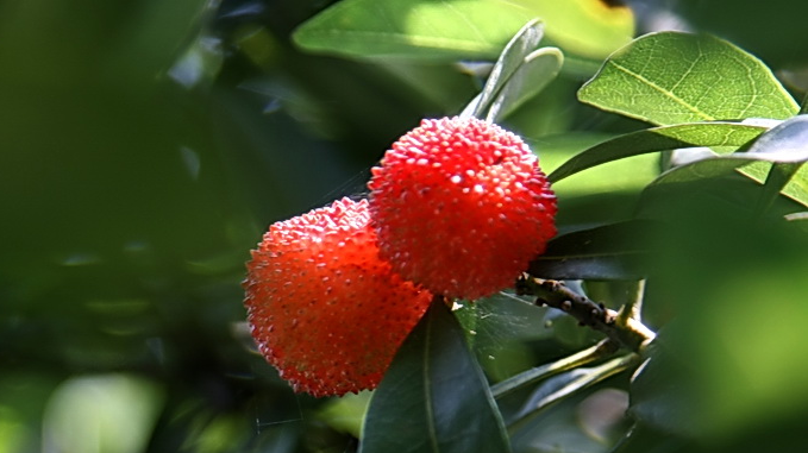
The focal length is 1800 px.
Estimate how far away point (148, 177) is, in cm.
12.4
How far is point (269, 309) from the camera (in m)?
0.209
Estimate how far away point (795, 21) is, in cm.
12.0
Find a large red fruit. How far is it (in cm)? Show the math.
Position in the image: (327, 301)
Opposite edges: (306, 213), (351, 389)
Apparent size = √((351 - 306)² + (389 - 213)²) = 182 px
Actual size ≈ 2.1 cm
Distance from the camera = focal length · actual size / apparent size = 1800 · 2.1 / 182 = 20.8 cm
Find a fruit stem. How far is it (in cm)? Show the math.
Position in the image: (589, 312)
Opposite edges: (518, 280), (652, 339)
Apparent size = √((652 - 518)² + (339 - 280)²) = 146 px
Actual size ≈ 1.7 cm
Distance from the camera = focal length · actual size / apparent size = 1800 · 1.7 / 146 = 21.0 cm
